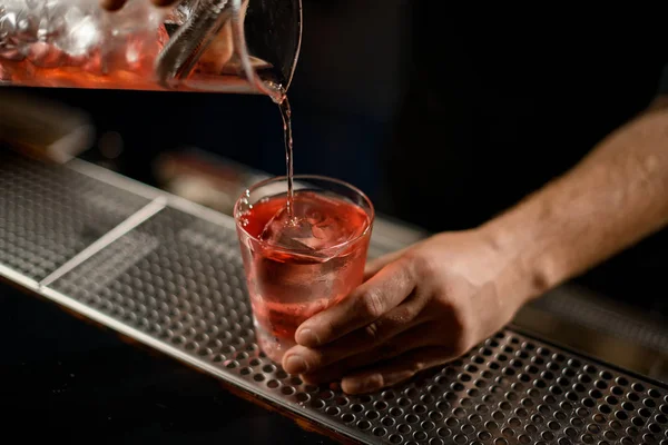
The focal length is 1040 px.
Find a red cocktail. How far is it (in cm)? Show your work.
Position in the image: (300, 251)
Edges: (266, 354), (326, 178)
Span in pixels = sqrt((326 - 266)^2 + (354 - 178)^2) = 186 px
Actual span ≈ 11.0 cm
Distance = focal length * actual span / span in pixels = 1040 * 11.0 / 186 = 61.5 cm
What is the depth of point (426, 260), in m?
0.627
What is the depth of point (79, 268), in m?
0.705
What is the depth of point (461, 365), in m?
0.645
